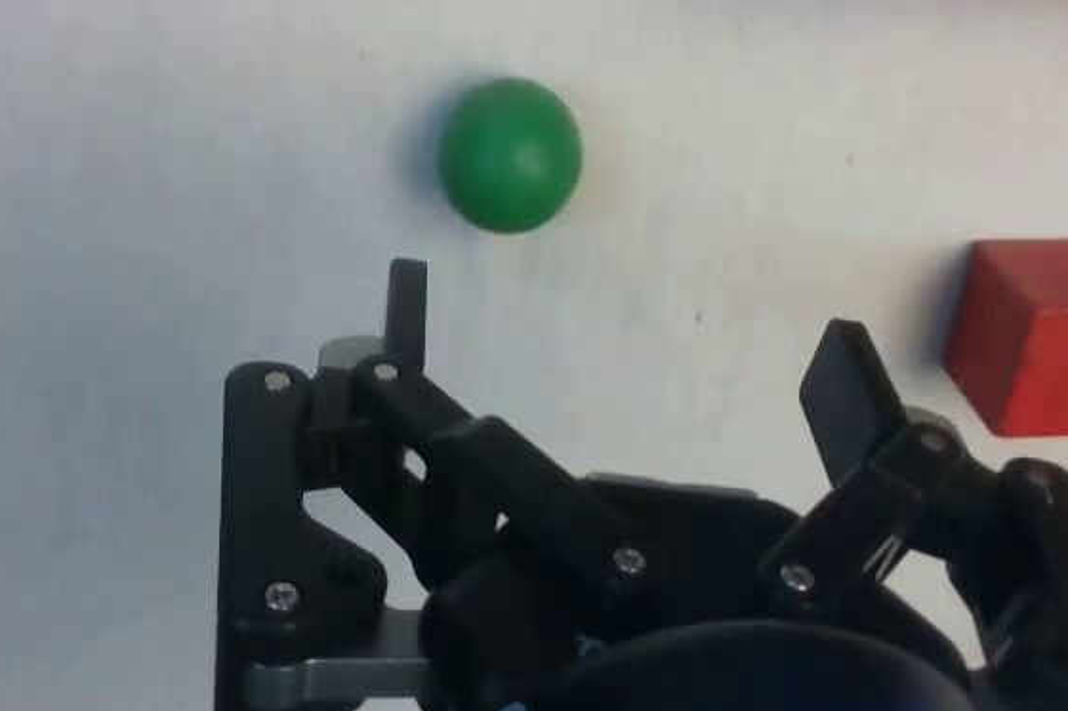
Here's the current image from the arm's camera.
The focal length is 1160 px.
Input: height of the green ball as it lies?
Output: about 4 centimetres
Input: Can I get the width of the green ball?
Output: about 4 centimetres
